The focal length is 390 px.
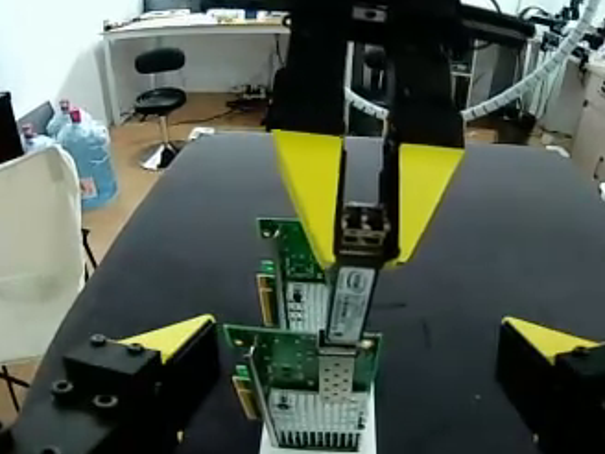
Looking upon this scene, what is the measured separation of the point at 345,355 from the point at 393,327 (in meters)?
0.199

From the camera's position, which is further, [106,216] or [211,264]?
[106,216]

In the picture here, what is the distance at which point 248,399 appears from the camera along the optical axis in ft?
0.645

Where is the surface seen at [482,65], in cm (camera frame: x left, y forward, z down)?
(-128.0, 240.1, -115.3)

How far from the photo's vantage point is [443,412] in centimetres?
26.4

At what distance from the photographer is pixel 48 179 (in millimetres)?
891

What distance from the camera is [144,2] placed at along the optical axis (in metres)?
2.672

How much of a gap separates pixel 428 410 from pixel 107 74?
9.683 feet

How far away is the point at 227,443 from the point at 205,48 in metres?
3.086

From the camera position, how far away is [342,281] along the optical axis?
12.8cm

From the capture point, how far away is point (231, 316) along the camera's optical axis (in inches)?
13.84

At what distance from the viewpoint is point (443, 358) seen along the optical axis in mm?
304

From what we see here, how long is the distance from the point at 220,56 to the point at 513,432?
10.228 feet

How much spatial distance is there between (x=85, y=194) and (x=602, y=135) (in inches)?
104.23

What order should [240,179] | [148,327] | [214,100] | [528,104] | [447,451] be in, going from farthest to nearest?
1. [214,100]
2. [528,104]
3. [240,179]
4. [148,327]
5. [447,451]

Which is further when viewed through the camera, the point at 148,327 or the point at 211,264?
the point at 211,264

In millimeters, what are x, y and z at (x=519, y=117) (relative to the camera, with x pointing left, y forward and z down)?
(-1377, 2128, -684)

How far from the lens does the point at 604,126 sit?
1.449 meters

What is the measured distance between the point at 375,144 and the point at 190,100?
2.766 m

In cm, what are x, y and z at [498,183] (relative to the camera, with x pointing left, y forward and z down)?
(-28.9, 51.9, -6.0)

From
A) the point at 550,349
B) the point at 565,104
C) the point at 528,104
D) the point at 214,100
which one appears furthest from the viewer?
the point at 214,100

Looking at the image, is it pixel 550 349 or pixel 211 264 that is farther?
pixel 211 264

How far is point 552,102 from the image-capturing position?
6.768ft
